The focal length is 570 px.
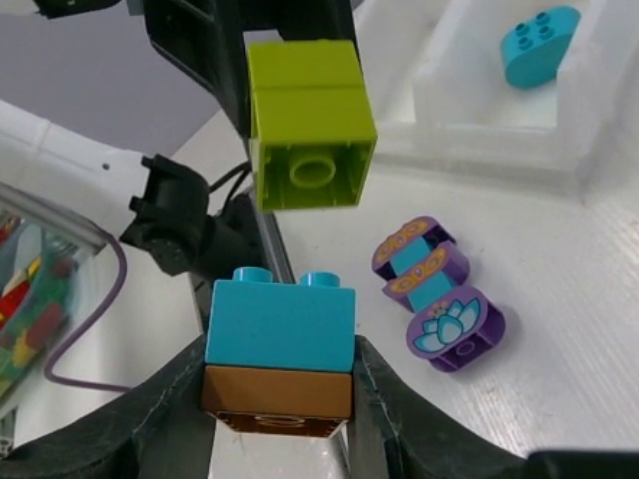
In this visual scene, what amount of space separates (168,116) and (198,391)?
738 mm

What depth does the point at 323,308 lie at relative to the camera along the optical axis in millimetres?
123

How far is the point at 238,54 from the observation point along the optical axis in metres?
0.176

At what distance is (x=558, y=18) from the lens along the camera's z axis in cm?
43.7

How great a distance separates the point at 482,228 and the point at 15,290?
732 mm

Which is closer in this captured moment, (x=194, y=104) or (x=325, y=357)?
(x=325, y=357)

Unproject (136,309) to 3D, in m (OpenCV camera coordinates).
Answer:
(-0.239, 0.092, 0.727)

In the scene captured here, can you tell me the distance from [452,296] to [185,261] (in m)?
0.263

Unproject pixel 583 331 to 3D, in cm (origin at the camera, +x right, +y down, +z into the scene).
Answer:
(16.6, 5.8, 35.7)

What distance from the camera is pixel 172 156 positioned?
0.844 metres

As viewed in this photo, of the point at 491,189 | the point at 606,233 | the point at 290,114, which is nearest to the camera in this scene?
the point at 290,114

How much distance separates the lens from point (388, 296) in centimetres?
43.1

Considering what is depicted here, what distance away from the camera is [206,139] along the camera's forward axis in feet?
2.621

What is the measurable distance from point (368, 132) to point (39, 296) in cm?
80.0

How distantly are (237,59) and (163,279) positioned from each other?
579mm

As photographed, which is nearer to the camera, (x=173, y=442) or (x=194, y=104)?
(x=173, y=442)

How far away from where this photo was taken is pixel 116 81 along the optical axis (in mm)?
746

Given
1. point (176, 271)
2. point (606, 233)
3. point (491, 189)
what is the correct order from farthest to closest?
point (176, 271), point (491, 189), point (606, 233)

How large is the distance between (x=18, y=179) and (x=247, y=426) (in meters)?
0.408

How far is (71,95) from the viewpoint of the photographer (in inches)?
29.26

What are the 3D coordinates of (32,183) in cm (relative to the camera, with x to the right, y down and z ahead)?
(-23.7, -4.6, 46.2)

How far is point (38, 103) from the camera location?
2.420 feet

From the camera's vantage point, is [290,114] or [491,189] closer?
[290,114]
